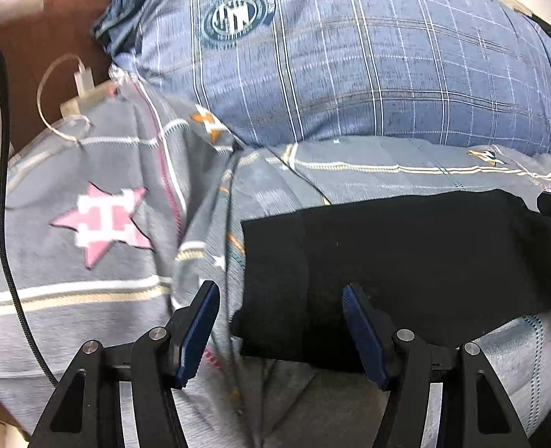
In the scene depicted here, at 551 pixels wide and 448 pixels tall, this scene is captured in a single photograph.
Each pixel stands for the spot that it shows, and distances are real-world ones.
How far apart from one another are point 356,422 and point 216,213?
0.231 m

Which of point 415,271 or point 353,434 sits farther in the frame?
point 415,271

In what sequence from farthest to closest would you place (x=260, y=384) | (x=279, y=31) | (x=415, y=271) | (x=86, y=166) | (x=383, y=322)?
(x=279, y=31) → (x=86, y=166) → (x=415, y=271) → (x=260, y=384) → (x=383, y=322)

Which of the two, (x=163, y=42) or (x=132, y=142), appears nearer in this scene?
(x=132, y=142)

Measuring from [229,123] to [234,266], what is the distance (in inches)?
12.27

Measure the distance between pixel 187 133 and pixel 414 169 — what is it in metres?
0.308

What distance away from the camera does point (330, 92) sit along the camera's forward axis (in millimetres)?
381

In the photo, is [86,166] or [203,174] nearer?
[86,166]

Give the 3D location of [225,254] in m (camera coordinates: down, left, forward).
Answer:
(0.027, 0.045, 0.216)

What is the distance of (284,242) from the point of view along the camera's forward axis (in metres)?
0.187

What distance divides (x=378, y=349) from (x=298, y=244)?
0.387ft

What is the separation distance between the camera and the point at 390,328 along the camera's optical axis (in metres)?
0.077

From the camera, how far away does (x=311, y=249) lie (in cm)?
17.7

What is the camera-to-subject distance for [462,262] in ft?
0.499

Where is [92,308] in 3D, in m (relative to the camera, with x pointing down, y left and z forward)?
(0.059, 0.132, 0.131)

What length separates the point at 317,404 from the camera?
11.8 centimetres

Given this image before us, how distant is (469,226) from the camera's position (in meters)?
0.173

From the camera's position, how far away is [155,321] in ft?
0.533

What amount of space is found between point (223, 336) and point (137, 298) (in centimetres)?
7.7

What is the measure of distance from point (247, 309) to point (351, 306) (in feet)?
0.262

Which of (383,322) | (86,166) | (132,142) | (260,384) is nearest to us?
(383,322)

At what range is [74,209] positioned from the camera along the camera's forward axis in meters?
0.166

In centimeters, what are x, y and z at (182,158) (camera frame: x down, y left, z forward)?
(-7.8, 11.2, 27.1)
